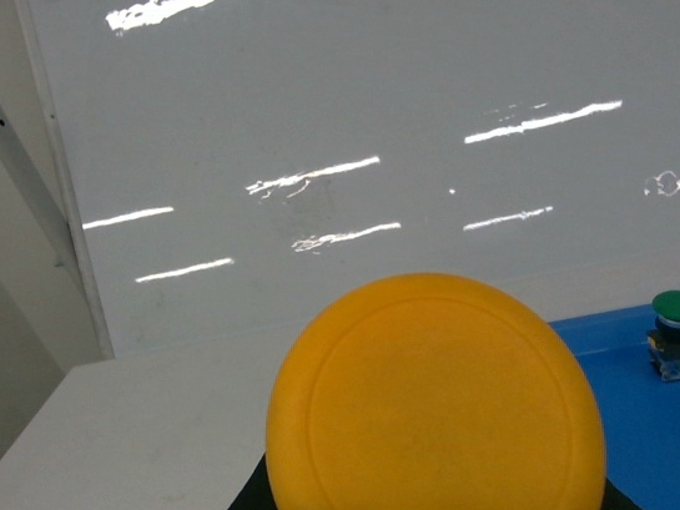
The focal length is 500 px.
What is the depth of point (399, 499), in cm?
6.1
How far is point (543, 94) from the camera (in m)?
0.64
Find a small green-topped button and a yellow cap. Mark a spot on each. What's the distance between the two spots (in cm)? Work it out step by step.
Small green-topped button: pixel (676, 304), depth ≈ 41.7 cm
Yellow cap: pixel (436, 419), depth ≈ 6.4 cm
Offset across the image ≈ 26.0 cm
Depth offset = 41.7 − 6.4 = 35.3 cm
Distance = √(offset across the image² + depth offset²) = √(26.0² + 35.3²) = 43.8 cm
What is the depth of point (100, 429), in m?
0.60
